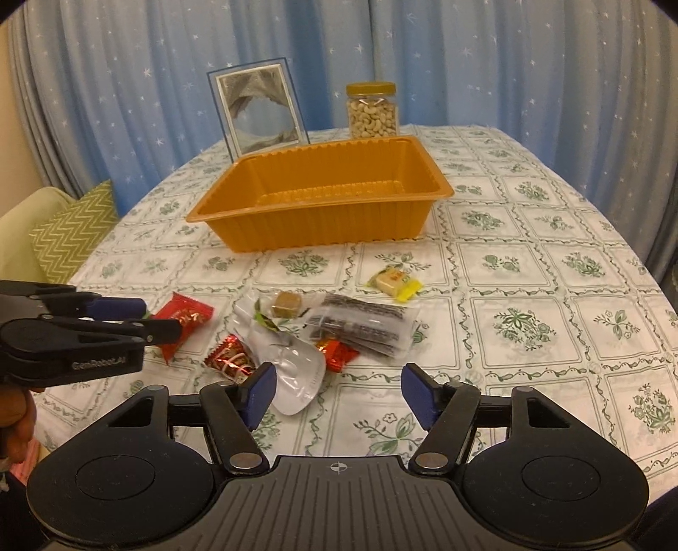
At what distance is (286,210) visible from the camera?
292 mm

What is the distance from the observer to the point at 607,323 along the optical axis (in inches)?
7.84

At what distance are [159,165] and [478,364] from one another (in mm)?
1152

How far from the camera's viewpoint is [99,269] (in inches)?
15.05

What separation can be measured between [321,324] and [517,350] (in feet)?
0.478

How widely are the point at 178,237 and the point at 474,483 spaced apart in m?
0.454

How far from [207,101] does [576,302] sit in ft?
3.347

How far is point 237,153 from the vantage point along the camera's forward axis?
553 millimetres

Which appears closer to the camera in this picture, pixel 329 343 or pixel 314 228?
pixel 329 343

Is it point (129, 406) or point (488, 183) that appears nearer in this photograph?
point (129, 406)

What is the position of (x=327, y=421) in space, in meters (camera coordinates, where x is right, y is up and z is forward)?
(-0.006, -0.080, 0.188)

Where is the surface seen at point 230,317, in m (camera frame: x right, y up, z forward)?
(-0.096, -0.022, 0.273)

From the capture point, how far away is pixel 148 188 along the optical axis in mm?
1056

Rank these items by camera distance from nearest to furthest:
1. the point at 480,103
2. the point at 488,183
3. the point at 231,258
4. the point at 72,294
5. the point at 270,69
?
1. the point at 72,294
2. the point at 231,258
3. the point at 488,183
4. the point at 270,69
5. the point at 480,103

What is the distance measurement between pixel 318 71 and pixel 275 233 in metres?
0.687

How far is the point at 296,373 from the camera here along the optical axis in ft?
0.649

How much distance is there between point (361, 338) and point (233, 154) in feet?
1.637

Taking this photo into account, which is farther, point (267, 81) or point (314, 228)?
point (267, 81)

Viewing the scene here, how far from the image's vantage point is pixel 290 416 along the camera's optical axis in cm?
19.3

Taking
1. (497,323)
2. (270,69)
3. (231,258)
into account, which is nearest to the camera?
(497,323)

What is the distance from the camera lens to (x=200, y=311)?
254mm

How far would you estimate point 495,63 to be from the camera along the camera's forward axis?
58.2 centimetres

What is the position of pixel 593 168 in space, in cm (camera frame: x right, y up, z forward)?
(76.8, 37.4, 66.6)
